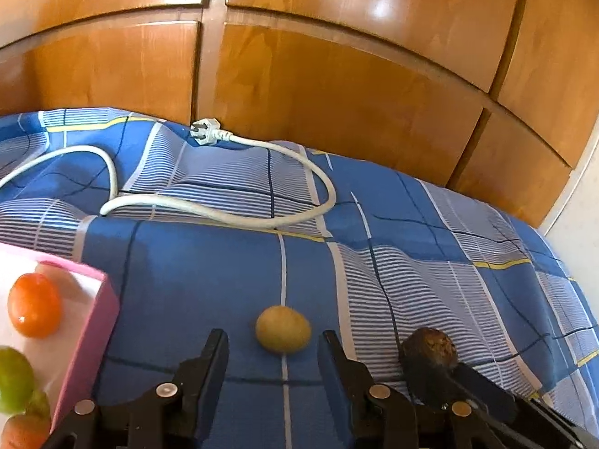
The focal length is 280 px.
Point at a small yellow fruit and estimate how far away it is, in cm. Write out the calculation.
Pixel: (283, 328)
Endpoints: (255, 329), (310, 329)
Size in pixels = 310 - 255 = 55 px
True size: about 2.9 cm
Distance = focal length * true size / size in pixels = 280 * 2.9 / 55 = 14.8 cm
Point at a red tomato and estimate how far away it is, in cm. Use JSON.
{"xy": [34, 300], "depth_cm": 10.0}
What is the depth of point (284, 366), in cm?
14.1
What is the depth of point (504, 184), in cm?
36.9
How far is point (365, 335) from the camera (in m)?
0.163
